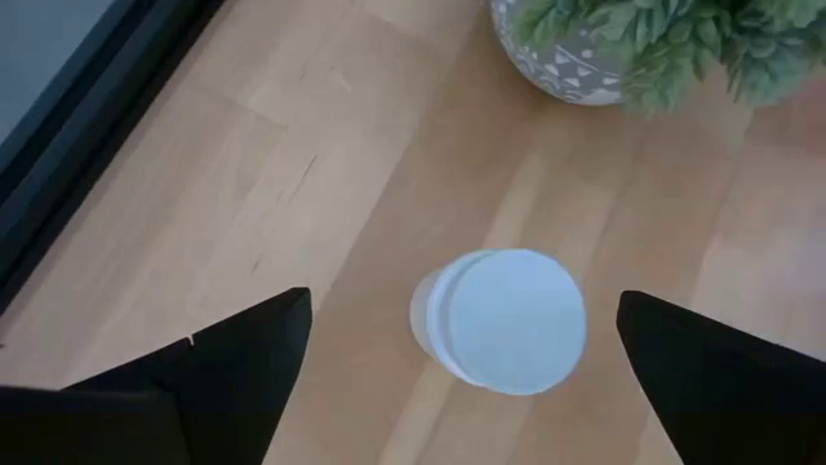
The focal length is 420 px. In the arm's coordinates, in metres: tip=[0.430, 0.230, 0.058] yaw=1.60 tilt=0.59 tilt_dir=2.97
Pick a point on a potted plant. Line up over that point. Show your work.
Potted plant: pixel (645, 45)
Going straight down, the gripper lands at: (455, 308)
Gap right in the image ≈ 0.054 m
Gap up in the image ≈ 0.073 m
Image right, in the arm's axes = (cos(yaw), sin(yaw)) = (cos(1.60), sin(1.60)) = (-0.029, 1.000)
Image up, in the arm's axes = (-sin(yaw), cos(yaw)) = (-1.000, -0.029)
Move = gap right × image right + gap up × image up = 0.054 × (-0.029, 1.000) + 0.073 × (-1.000, -0.029) = (-0.075, 0.052) m
New position = tip + move = (0.430, 0.230) + (-0.075, 0.052) = (0.355, 0.282) m
Length of the move = √((-0.075)² + 0.052²) = 0.091 m
Lined up before the move (within 0.02 m)? 0.091 ≥ 0.02, so no
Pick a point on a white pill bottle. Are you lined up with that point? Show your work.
White pill bottle: pixel (510, 324)
Going straight down, the gripper lands at: (455, 308)
Gap right in the image ≈ 0.012 m
Gap up in the image ≈ -0.004 m
Image right, in the arm's axes = (cos(yaw), sin(yaw)) = (cos(1.60), sin(1.60)) = (-0.029, 1.000)
Image up, in the arm's axes = (-sin(yaw), cos(yaw)) = (-1.000, -0.029)
Move = gap right × image right + gap up × image up = 0.012 × (-0.029, 1.000) + (-0.004) × (-1.000, -0.029) = (0.004, 0.012) m
New position = tip + move = (0.430, 0.230) + (0.004, 0.012) = (0.434, 0.242) m
Length of the move = √(0.004² + 0.012²) = 0.013 m
Lined up (within 0.02 m)? 0.013 < 0.02, so yes
